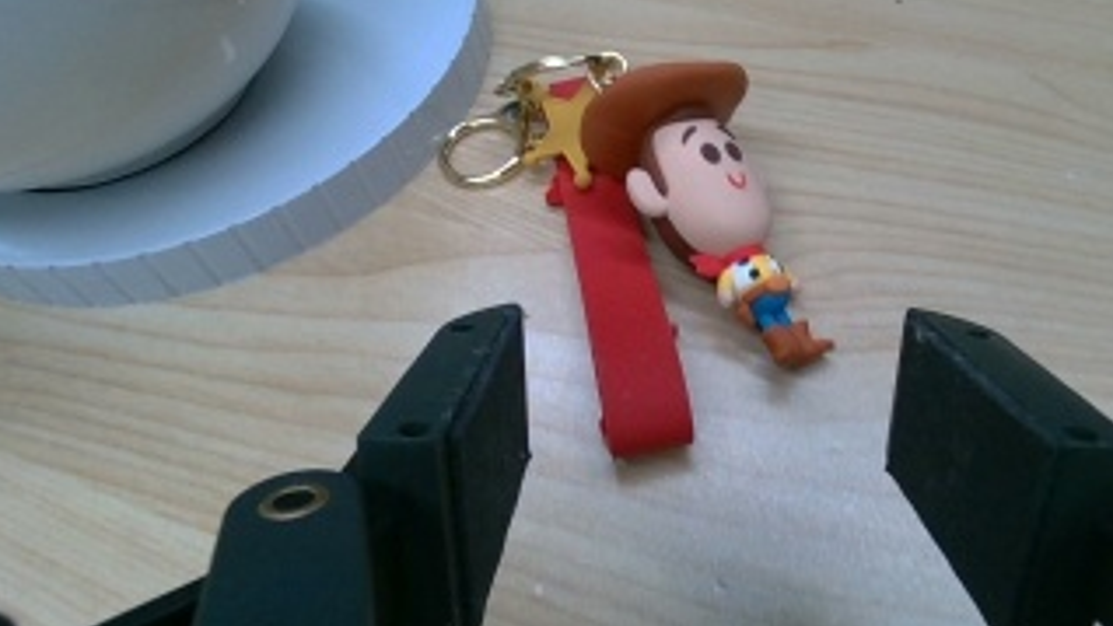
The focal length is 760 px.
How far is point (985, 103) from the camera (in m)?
0.198
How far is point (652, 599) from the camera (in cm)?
13.6
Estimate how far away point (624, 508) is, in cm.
14.5
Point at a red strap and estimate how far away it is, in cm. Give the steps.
Pixel: (631, 330)
Endpoints: (585, 310), (660, 292)
Span in the image = √((660 − 585)² + (310 − 292)²) = 77 px
Actual span ≈ 1.6 cm
Distance from the camera = focal length × actual span ÷ span in the image = 760 × 1.6 ÷ 77 = 15.8 cm
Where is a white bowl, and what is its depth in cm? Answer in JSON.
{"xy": [96, 26], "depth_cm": 13.1}
